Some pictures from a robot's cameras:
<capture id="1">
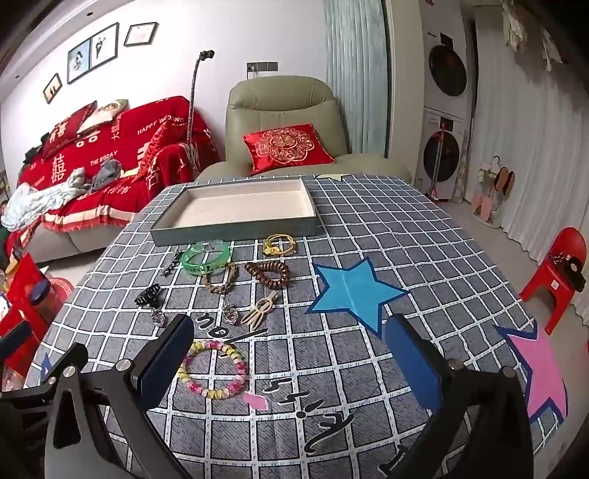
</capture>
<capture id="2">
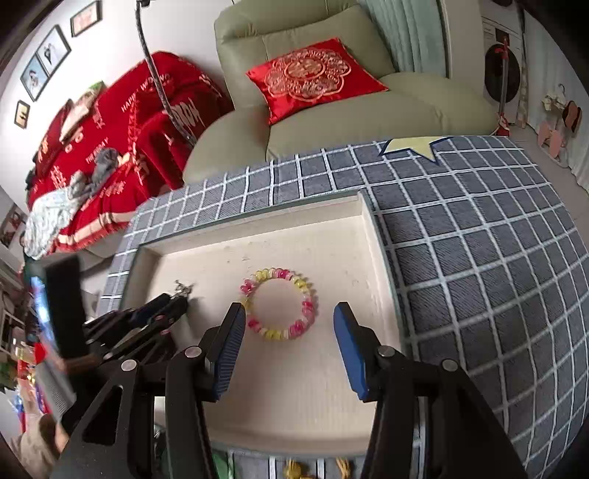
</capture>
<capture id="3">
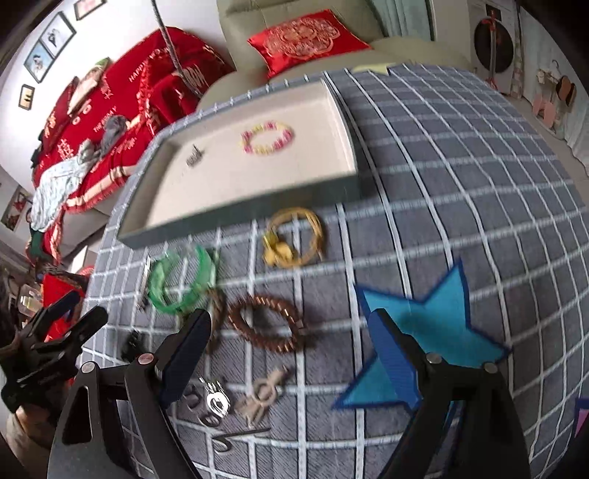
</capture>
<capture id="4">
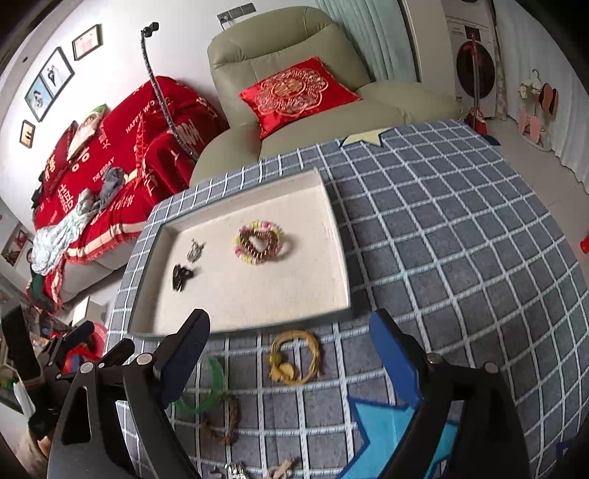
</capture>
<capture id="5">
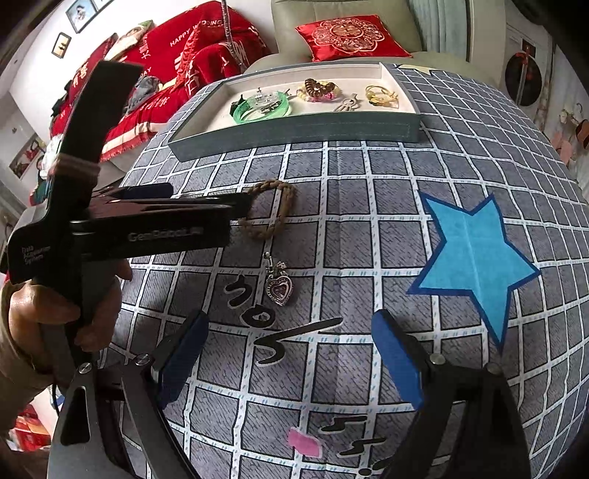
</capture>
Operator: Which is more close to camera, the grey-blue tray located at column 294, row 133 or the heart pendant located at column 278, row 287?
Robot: the heart pendant
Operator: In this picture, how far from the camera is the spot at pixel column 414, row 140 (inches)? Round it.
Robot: roughly 7 in
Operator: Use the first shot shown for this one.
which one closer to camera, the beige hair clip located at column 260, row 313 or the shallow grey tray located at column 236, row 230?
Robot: the beige hair clip
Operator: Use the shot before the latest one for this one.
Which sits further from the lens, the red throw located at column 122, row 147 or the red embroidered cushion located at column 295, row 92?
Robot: the red throw
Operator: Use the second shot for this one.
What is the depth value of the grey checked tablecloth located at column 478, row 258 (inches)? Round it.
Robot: roughly 6 in
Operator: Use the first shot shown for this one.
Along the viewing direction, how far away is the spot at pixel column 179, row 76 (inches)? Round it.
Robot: roughly 51 in
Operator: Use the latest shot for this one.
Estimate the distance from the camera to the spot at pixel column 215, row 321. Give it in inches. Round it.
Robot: roughly 6 in
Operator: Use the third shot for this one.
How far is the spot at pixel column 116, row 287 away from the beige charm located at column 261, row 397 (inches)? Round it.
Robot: roughly 10 in
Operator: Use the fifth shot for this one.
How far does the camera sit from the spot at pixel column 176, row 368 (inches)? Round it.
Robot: roughly 3 in
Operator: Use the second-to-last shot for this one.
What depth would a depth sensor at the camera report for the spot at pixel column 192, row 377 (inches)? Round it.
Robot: roughly 8 in
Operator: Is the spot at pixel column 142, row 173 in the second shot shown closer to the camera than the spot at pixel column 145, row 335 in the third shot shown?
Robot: no
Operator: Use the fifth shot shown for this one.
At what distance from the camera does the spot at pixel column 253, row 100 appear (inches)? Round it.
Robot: roughly 10 in
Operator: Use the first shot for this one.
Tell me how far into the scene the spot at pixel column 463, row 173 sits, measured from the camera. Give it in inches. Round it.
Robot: roughly 68 in
